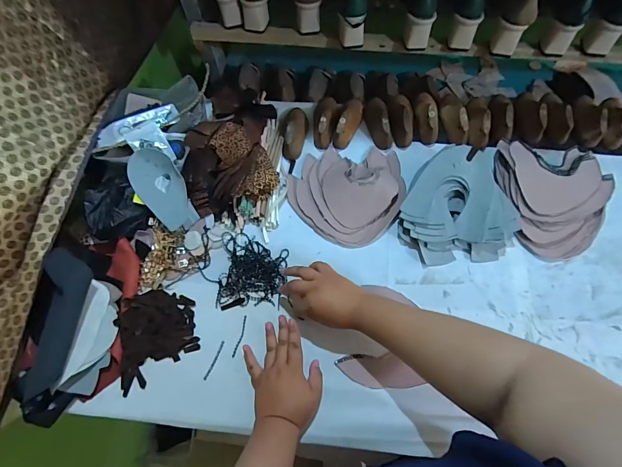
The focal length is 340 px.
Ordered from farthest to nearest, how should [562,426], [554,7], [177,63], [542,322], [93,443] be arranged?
[177,63], [93,443], [554,7], [542,322], [562,426]

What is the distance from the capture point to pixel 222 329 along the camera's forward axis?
0.599m

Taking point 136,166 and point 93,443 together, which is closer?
point 136,166

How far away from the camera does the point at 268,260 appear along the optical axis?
641 millimetres

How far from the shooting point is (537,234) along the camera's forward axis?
625 mm

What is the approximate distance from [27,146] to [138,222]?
21.4 centimetres

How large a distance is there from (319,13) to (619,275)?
2.502ft

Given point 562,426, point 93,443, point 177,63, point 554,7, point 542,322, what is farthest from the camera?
point 177,63

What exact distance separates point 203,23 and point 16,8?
0.340 metres

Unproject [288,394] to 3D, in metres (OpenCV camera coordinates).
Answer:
(-0.034, 0.239, 0.507)

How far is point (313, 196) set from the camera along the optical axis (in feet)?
2.274

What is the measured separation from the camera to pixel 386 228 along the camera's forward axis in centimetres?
66.2

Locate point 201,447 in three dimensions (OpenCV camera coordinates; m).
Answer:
(-0.356, 0.693, 1.111)

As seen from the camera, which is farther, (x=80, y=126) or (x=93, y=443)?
(x=93, y=443)

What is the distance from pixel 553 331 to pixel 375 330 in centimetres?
33.1

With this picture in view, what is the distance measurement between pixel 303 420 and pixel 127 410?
29.3cm

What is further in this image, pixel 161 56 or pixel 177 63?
pixel 177 63

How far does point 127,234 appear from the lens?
0.638 m

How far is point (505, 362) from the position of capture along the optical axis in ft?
1.186

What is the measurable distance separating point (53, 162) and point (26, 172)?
5.2 cm

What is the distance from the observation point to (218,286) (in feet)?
2.074

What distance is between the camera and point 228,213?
0.679 meters

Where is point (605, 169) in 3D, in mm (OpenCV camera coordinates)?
(564, -122, 656)
